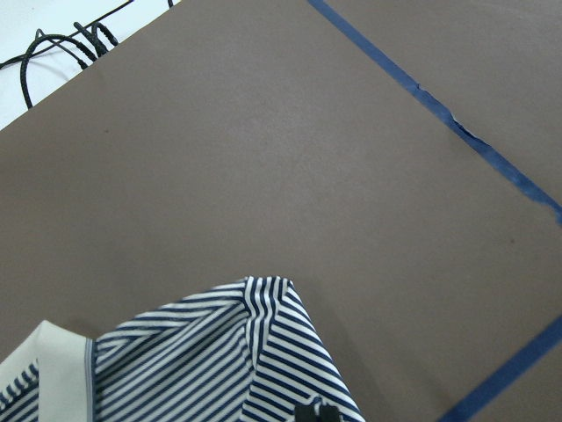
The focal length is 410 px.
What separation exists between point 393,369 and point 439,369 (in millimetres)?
26

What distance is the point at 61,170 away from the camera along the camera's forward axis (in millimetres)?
349

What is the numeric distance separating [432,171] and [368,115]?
6.6cm

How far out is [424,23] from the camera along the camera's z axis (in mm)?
331

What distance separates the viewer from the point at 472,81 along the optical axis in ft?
0.998

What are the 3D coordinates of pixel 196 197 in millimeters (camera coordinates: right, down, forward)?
(-66, -10, 314)

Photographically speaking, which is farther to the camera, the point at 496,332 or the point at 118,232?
the point at 118,232

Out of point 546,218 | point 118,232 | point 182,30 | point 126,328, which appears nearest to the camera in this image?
point 546,218

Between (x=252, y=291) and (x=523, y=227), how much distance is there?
18.0cm

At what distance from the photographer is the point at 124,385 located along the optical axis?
0.271 meters

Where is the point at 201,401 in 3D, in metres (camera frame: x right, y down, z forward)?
(-0.051, 0.121, 0.257)

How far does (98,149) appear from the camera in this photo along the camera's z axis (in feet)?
1.147

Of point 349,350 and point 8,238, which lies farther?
point 8,238

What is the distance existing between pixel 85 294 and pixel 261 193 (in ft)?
0.493

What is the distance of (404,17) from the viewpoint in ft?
1.106

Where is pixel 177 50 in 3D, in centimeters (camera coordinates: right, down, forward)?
(-9.6, -14.6, 37.3)

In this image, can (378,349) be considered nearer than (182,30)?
Yes

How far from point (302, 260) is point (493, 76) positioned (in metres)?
0.198

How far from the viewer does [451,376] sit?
238 mm

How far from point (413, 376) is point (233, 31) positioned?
315 millimetres

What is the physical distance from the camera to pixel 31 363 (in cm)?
28.2

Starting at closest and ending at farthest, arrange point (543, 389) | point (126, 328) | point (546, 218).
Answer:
point (543, 389) < point (546, 218) < point (126, 328)

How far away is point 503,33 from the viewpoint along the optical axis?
313mm
